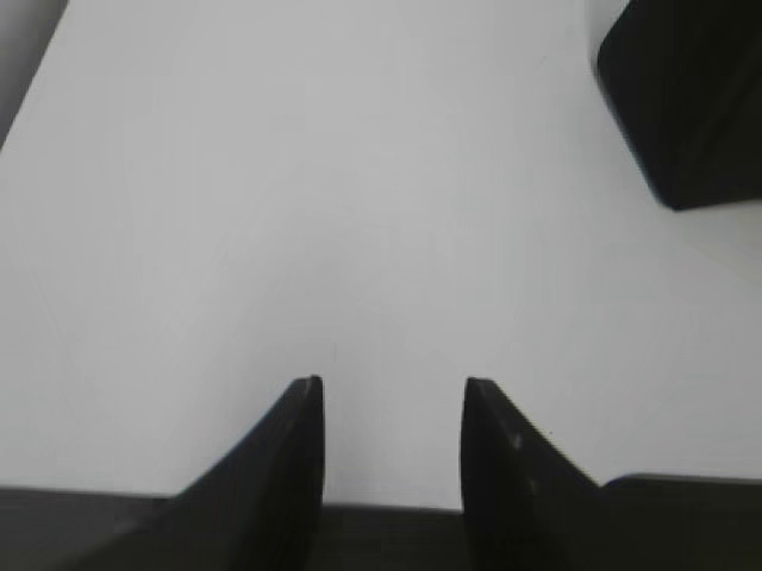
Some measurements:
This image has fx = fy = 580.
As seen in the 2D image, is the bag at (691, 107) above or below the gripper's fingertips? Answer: above
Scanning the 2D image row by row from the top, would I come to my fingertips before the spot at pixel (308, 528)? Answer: yes
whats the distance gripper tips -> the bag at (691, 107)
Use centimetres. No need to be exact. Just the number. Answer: 35
